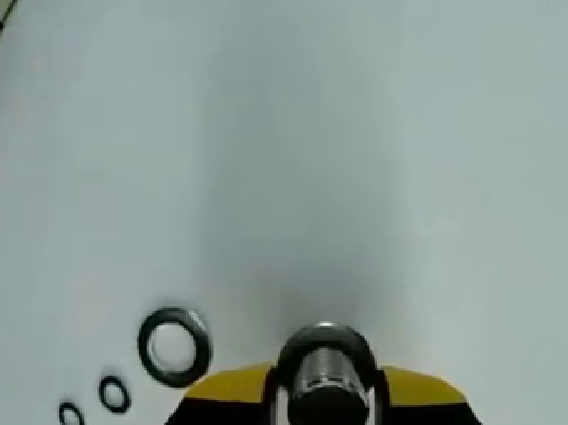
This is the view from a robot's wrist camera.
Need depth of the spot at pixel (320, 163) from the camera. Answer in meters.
0.154 meters
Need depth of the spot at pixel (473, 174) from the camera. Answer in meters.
0.146 meters
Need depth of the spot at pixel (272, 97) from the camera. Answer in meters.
0.165 meters
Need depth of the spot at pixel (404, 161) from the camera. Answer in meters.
0.151 meters
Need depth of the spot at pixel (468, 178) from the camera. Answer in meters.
0.146 meters
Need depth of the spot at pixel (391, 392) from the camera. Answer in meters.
0.085 meters
